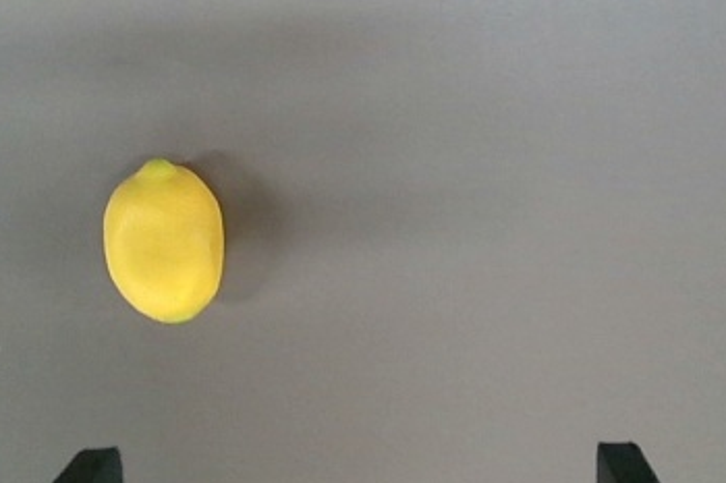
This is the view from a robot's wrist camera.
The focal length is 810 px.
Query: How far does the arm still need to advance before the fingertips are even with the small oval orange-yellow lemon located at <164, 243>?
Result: The axial distance from the jaws to the small oval orange-yellow lemon located at <164, 243> is 25.6 centimeters.
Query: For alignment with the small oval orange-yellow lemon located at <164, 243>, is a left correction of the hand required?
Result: Yep
